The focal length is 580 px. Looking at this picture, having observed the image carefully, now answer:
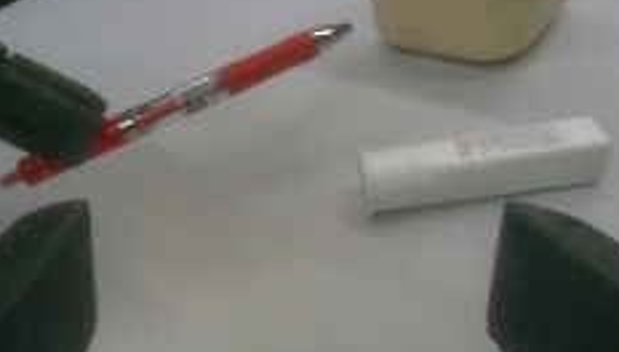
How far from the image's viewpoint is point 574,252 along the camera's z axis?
8.6 cm

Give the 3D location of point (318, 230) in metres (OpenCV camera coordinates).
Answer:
(0.003, 0.022, 0.236)

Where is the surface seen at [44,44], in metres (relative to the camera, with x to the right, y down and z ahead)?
(-0.200, -0.100, 0.419)

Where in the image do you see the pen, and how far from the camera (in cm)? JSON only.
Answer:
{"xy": [209, 86], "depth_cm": 21.5}

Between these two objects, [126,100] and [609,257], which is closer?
[609,257]

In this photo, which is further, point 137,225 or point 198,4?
point 198,4

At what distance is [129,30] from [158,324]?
268 mm

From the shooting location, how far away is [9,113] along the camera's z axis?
188mm

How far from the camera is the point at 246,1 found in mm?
417

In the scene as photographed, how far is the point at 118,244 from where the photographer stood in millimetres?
246

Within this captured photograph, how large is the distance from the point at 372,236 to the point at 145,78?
0.20 metres

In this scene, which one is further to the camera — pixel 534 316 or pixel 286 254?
pixel 286 254

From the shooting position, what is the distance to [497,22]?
28.3cm

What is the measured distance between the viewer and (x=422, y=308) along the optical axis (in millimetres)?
202

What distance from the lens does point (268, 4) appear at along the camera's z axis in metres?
0.41

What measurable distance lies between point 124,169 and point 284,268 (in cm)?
11.2

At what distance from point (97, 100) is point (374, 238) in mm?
119

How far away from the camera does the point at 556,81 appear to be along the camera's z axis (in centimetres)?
29.0
